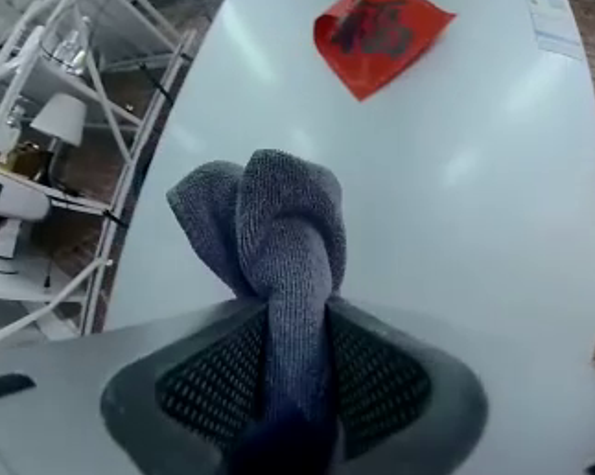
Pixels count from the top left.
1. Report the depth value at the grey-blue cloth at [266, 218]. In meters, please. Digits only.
0.10
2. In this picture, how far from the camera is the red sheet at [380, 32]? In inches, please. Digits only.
10
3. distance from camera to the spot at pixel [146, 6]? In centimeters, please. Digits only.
84
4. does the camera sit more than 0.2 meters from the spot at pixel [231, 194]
no
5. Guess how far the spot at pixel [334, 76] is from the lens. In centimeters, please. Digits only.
26
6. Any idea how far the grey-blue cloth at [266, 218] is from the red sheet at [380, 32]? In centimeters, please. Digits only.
27
